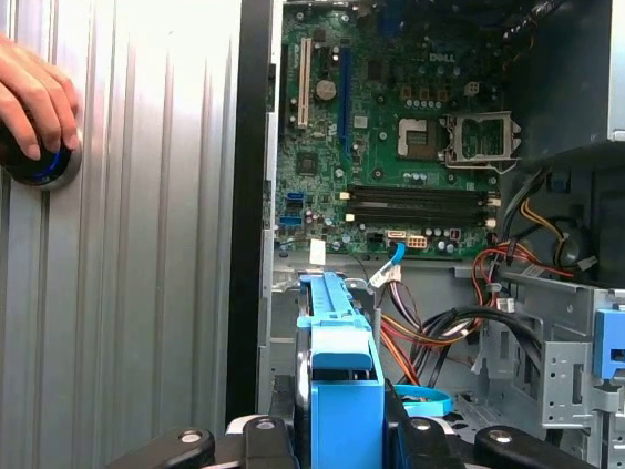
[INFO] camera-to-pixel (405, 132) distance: 44 centimetres
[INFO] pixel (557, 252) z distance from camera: 42 centimetres
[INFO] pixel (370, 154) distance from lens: 44 centimetres
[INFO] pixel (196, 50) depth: 44 centimetres
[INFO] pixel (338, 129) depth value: 43 centimetres
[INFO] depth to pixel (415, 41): 44 centimetres
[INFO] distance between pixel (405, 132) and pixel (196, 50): 23 centimetres
